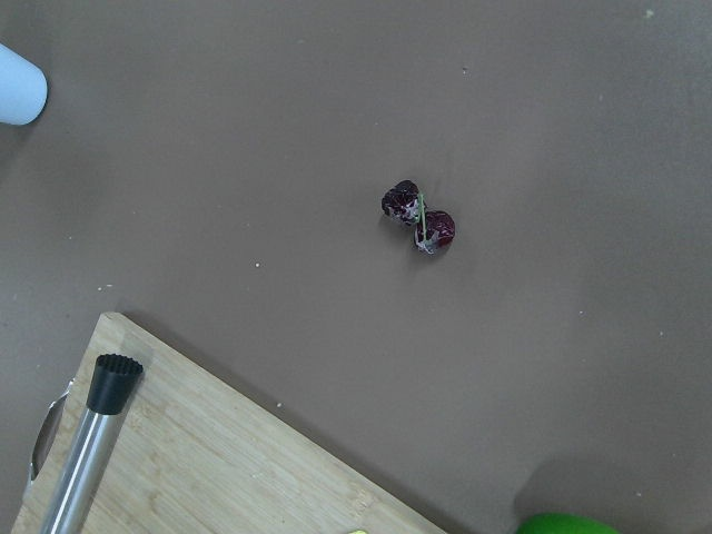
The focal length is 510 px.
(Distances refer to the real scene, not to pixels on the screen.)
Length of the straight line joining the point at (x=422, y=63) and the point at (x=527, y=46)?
Approximately 67 mm
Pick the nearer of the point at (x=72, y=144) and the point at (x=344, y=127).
The point at (x=344, y=127)
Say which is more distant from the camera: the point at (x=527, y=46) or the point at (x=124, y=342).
The point at (x=124, y=342)
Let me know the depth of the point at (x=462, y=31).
Approximately 334 mm
